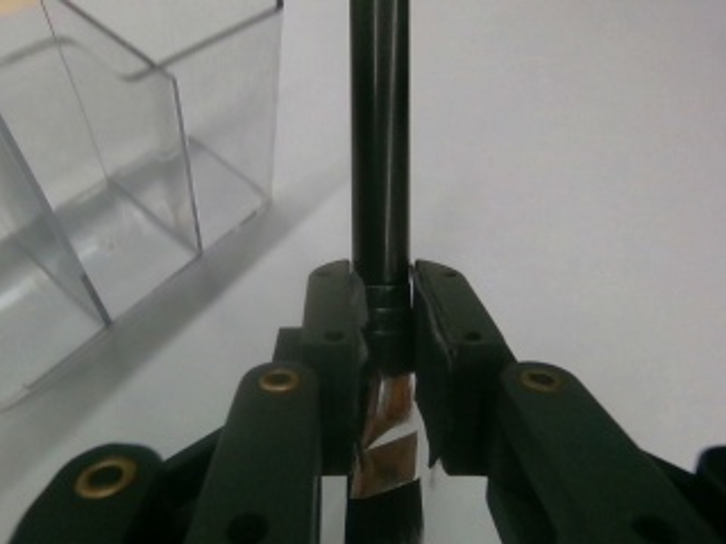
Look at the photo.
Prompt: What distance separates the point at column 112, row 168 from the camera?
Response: Roughly 12.0 cm

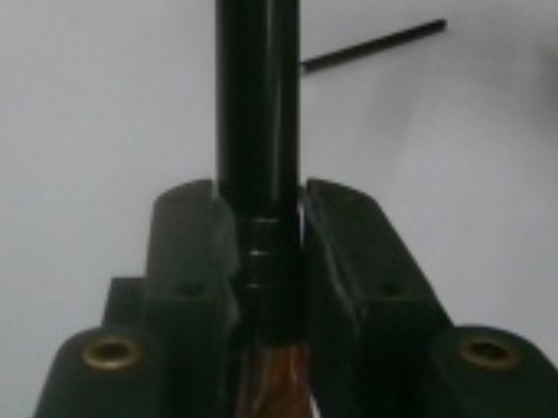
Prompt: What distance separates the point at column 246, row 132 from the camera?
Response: Roughly 8.4 cm

